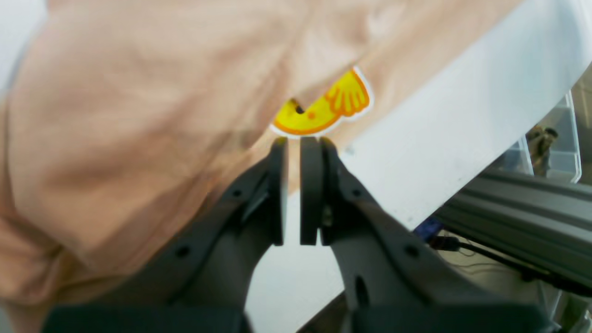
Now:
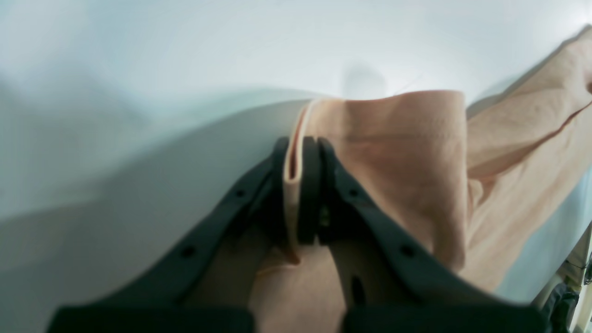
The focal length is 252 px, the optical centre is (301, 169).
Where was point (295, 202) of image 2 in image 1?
moved
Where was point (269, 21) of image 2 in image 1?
out of view
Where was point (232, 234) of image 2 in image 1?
on the gripper
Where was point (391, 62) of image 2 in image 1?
out of view
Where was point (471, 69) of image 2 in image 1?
out of view
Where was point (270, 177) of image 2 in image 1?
on the gripper
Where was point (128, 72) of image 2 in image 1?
out of view
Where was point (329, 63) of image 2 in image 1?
out of view
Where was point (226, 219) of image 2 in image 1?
on the gripper
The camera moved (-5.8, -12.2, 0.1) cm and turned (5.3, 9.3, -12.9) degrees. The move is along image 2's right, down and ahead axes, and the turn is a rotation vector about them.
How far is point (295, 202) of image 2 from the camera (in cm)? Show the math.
Match in image 1: it moved, so can't triangulate
Depth by eye ≈ 9.2 cm
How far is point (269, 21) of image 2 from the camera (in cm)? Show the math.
Match in image 1: out of view, so can't triangulate
Depth by eye ≈ 10.6 cm
